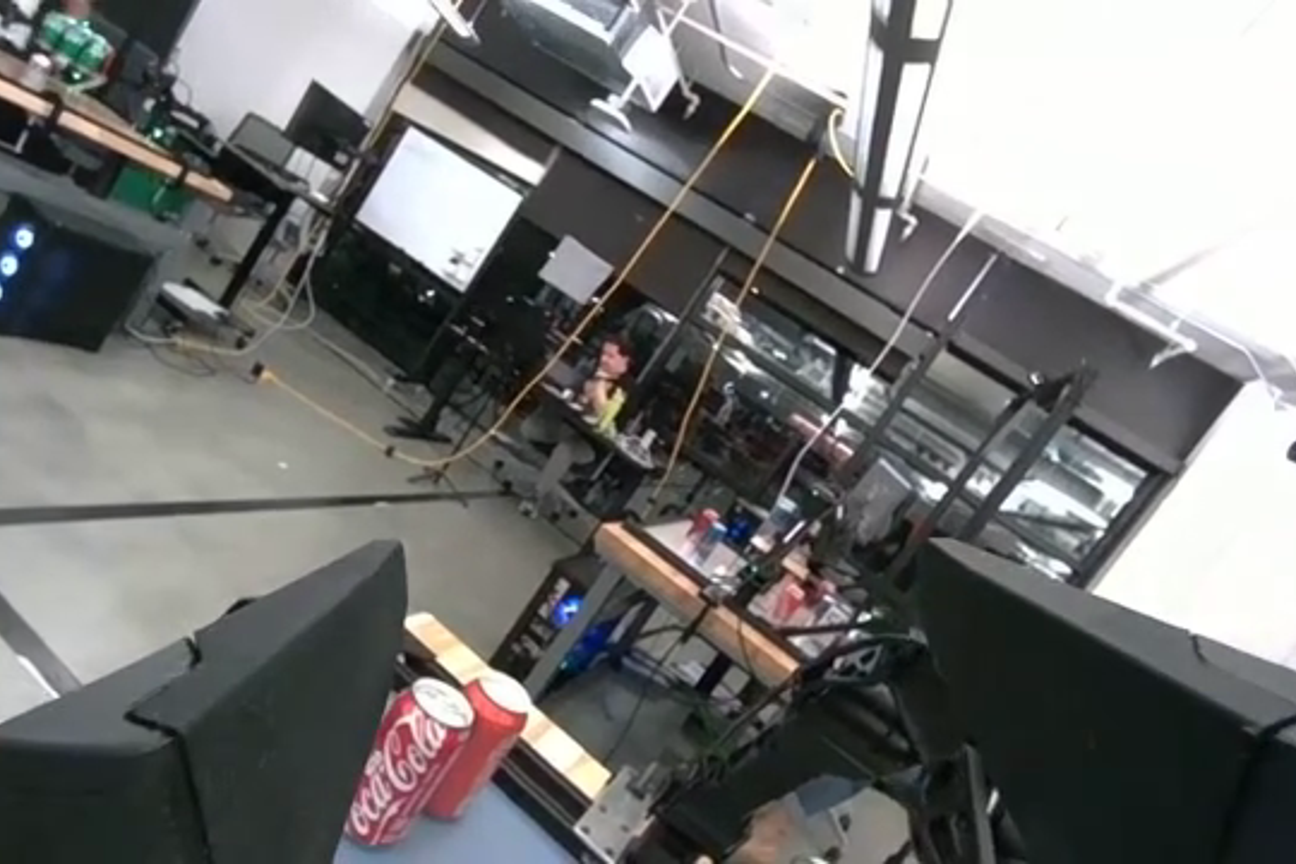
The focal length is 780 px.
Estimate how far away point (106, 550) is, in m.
2.237
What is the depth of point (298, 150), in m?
3.836
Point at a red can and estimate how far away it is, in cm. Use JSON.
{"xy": [500, 699], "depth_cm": 69.1}
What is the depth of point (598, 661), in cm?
294.5
